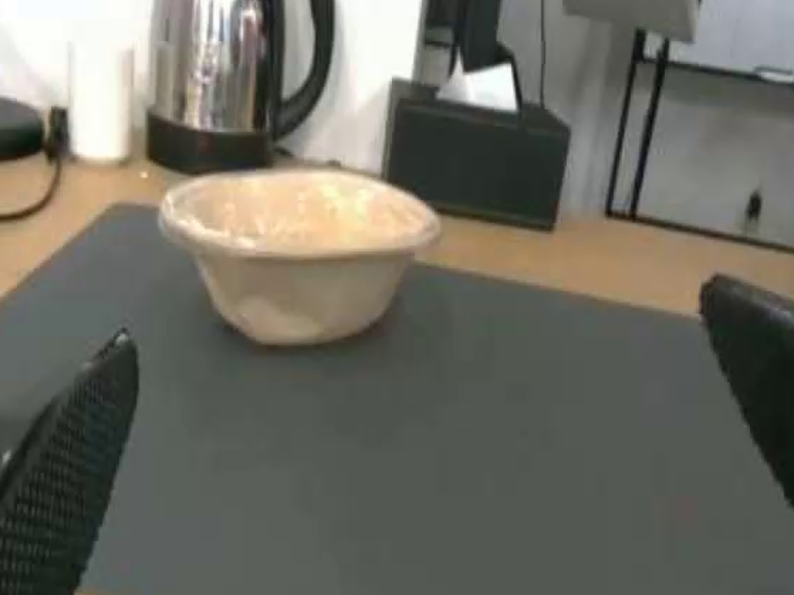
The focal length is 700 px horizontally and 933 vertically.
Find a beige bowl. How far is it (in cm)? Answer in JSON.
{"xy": [298, 249], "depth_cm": 41.1}
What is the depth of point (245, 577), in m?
0.288
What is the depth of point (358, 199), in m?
0.559
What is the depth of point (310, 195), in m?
0.559
